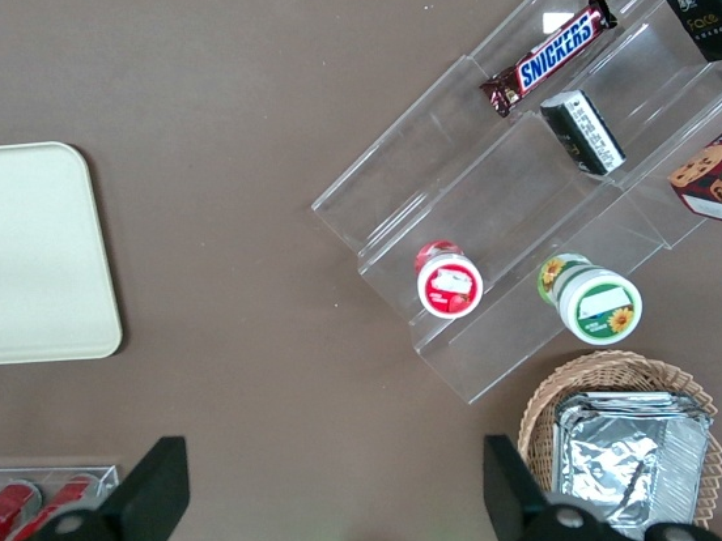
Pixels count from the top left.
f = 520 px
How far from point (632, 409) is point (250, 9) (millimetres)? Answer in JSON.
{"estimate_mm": 591}
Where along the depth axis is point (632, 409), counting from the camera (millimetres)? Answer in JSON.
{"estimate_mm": 571}
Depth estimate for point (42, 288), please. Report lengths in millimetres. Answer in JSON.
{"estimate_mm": 625}
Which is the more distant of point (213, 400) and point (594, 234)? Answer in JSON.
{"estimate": "point (213, 400)"}
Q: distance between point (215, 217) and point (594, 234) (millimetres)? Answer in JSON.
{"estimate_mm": 403}
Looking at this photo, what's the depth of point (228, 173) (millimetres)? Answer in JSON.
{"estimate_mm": 578}
